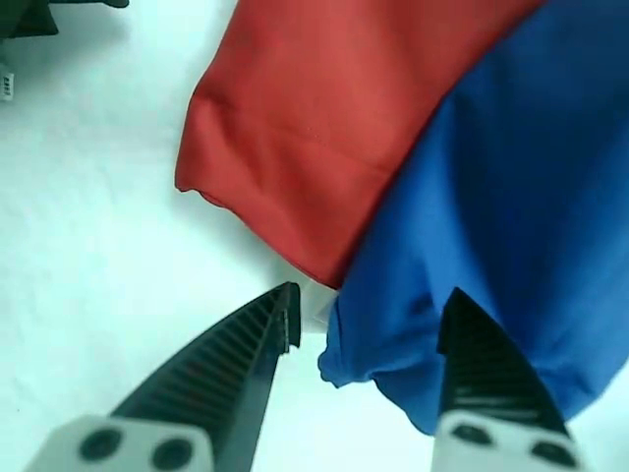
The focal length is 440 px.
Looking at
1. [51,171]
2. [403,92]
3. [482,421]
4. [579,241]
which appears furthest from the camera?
[51,171]

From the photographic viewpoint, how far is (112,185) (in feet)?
0.623

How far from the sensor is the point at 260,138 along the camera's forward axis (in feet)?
0.513

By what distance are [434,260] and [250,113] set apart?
0.265 ft

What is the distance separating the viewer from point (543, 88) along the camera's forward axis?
127 mm

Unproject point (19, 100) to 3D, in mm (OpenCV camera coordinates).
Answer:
(-122, -54, 177)

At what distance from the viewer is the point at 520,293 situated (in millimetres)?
132

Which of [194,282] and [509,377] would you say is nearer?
[509,377]

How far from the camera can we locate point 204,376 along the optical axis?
0.307 ft

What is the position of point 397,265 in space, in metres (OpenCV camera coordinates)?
(0.024, 0.009, 0.144)

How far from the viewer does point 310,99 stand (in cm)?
15.2

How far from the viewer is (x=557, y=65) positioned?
0.410 feet

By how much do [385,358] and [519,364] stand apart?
0.051m

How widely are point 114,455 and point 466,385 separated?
6.4cm

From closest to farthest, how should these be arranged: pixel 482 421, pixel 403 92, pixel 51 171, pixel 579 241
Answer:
pixel 482 421, pixel 579 241, pixel 403 92, pixel 51 171

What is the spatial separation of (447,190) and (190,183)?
0.293ft

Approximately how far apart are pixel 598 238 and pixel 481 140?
0.047 meters

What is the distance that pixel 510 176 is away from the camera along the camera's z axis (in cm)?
13.4

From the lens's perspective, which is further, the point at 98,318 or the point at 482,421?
the point at 98,318

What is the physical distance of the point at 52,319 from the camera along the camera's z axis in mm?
207

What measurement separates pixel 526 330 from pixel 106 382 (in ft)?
0.637

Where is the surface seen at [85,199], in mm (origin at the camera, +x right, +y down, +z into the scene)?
(-102, -16, 191)

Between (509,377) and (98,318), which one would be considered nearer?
(509,377)
